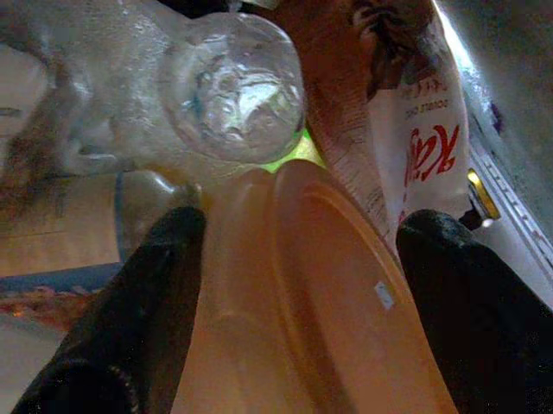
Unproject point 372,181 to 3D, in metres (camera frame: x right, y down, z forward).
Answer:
(0.059, -0.017, 0.230)

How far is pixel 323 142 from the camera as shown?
0.778 ft

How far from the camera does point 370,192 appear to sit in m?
0.23

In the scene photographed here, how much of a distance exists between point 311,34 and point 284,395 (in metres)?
0.20

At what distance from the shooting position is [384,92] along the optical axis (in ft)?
0.69

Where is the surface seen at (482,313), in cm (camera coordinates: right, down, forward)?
(3.7, 2.0, 6.5)

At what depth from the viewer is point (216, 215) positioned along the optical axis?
9.4cm

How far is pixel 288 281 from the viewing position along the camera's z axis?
0.274 feet

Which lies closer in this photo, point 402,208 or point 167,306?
point 167,306

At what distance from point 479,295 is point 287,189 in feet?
0.20

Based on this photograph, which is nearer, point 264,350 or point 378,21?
point 264,350

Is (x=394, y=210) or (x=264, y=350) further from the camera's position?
(x=394, y=210)

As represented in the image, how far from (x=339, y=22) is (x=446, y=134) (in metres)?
0.13

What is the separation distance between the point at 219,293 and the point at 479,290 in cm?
5.4

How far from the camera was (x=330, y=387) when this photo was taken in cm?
8.0

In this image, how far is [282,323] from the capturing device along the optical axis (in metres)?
0.08

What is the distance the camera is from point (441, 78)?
25.1 centimetres

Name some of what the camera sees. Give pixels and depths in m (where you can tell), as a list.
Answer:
- red-and-white packet (414, 147): 0.255 m
- clear round container (233, 87)
